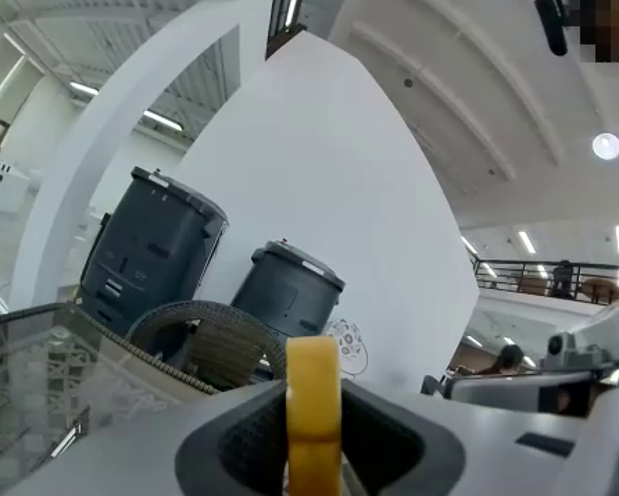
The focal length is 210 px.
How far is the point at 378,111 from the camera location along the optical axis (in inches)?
89.07

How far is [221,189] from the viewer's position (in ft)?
5.819

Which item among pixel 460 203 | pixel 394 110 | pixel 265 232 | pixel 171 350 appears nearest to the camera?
pixel 171 350

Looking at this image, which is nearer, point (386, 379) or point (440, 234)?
point (386, 379)

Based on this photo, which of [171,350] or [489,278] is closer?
[171,350]

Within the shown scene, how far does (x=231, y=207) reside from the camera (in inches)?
70.16

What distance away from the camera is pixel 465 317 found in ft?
8.148

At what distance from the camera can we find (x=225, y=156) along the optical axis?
180.7cm

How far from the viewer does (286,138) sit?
1.957 m

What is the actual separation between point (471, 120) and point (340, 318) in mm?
5939

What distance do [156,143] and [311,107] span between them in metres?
3.776

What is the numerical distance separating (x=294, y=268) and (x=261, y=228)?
2.763ft

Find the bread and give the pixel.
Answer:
(312, 446)

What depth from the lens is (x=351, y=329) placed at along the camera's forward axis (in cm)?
195.1

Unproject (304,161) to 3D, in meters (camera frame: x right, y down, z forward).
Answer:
(-0.046, -0.832, 1.982)

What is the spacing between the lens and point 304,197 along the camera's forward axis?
195.7 cm

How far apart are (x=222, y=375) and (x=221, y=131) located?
80.02 inches

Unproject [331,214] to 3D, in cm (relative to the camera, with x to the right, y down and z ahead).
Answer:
(20.5, -32.2, 201.0)
